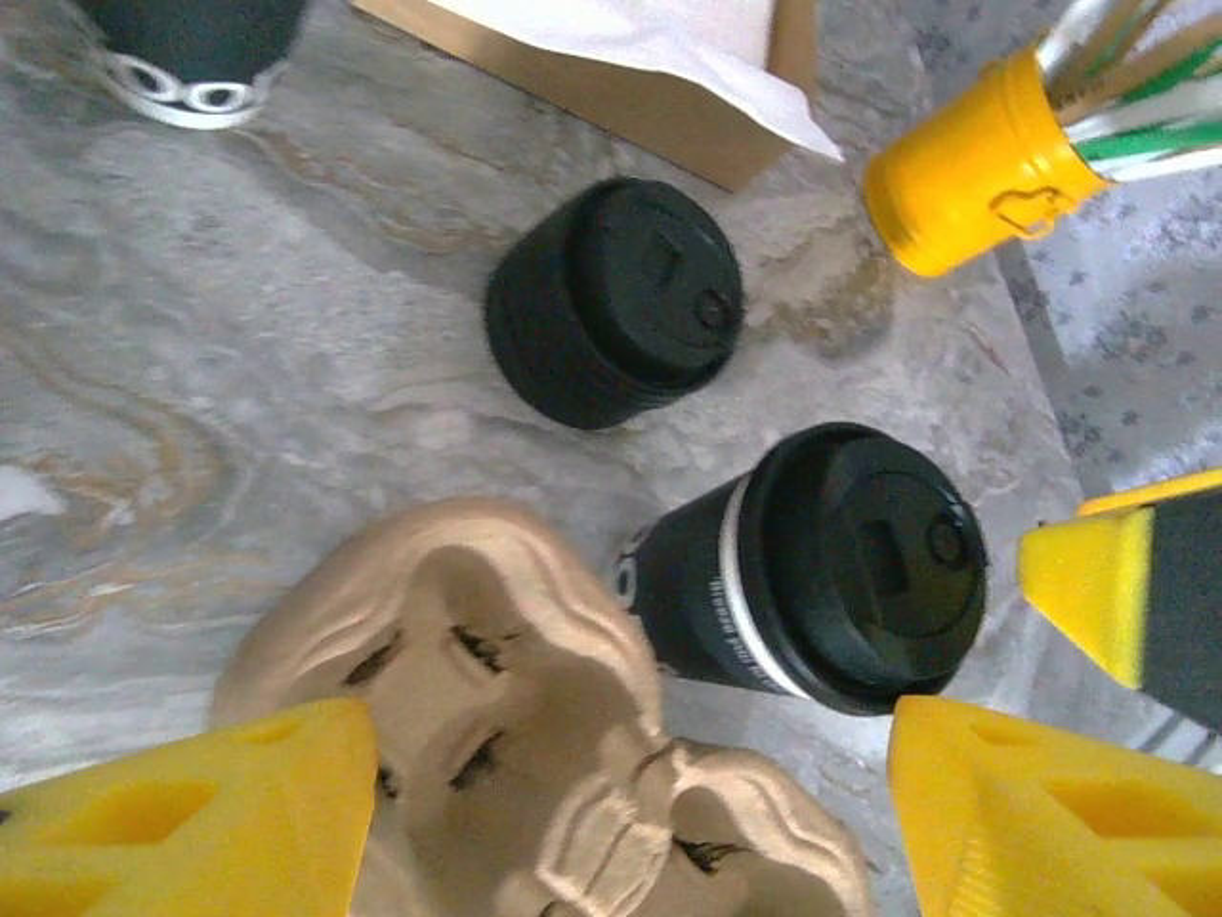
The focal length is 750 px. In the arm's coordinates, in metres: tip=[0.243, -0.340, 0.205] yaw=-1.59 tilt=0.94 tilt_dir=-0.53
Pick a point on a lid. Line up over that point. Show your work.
Lid: at (655, 281)
Spot straight below the gripper: (317, 728)
Error right in the picture ~ 0.086 m
Error up in the picture ~ 0.156 m
Picture right, in the arm's axes = (cos(yaw), sin(yaw)) = (cos(-1.59), sin(-1.59)) = (-0.019, -1.000)
Picture up, in the arm's axes = (-sin(yaw), cos(yaw)) = (1.000, -0.019)
Move = error right * picture right + error up * picture up = 0.086 * (-0.019, -1.000) + 0.156 * (1.000, -0.019) = (0.154, -0.089) m
New position = tip + move = (0.243, -0.340) + (0.154, -0.089) = (0.397, -0.429) m
Distance to move = sqrt(0.154**2 + (-0.089)**2) = 0.178 m
Lined up before the move (within 0.02 m)? 0.178 >= 0.02, so no
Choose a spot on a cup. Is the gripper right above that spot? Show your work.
Cup: at (197, 65)
Spot straight below the gripper: (317, 728)
Error right in the picture ~ -0.071 m
Error up in the picture ~ 0.197 m
Picture right, in the arm's axes = (cos(yaw), sin(yaw)) = (cos(-1.59), sin(-1.59)) = (-0.019, -1.000)
Picture up, in the arm's axes = (-sin(yaw), cos(yaw)) = (1.000, -0.019)
Move = error right * picture right + error up * picture up = -0.071 * (-0.019, -1.000) + 0.197 * (1.000, -0.019) = (0.198, 0.067) m
New position = tip + move = (0.243, -0.340) + (0.198, 0.067) = (0.441, -0.273) m
Distance to move = sqrt(0.198**2 + 0.067**2) = 0.209 m
Lined up (within 0.02 m)? 0.209 >= 0.02, so no
